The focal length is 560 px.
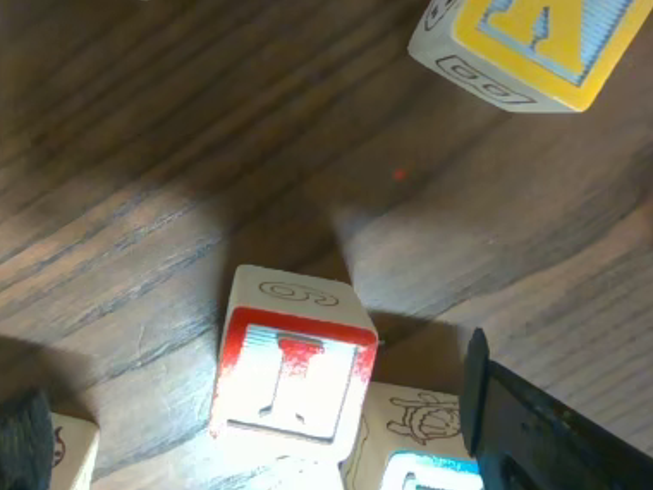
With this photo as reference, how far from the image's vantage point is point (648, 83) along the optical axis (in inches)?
5.60

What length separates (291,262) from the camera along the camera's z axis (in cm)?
14.0

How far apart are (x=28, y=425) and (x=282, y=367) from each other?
4.9 centimetres

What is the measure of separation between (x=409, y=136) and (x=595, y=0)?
0.046 metres

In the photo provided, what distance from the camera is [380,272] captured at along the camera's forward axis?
144 mm

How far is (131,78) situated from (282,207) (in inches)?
1.88

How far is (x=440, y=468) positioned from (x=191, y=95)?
99mm

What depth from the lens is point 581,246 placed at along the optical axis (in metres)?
0.149

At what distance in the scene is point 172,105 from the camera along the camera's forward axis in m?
0.128

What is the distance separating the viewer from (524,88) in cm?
11.1

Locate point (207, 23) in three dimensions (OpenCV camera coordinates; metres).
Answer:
(-0.028, -0.052, 0.125)

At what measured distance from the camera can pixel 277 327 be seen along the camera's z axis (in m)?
0.111

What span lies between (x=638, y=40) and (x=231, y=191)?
0.102 metres

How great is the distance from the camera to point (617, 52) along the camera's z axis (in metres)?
0.108

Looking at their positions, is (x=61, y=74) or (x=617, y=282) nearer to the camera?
(x=61, y=74)

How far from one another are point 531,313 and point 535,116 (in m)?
0.050

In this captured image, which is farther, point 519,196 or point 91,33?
point 519,196

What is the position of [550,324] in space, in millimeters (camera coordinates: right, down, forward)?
(56, 20, 153)

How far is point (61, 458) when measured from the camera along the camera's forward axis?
0.126 m

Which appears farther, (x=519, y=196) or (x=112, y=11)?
(x=519, y=196)

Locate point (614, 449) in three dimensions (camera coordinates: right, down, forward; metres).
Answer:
(0.033, 0.024, 0.072)
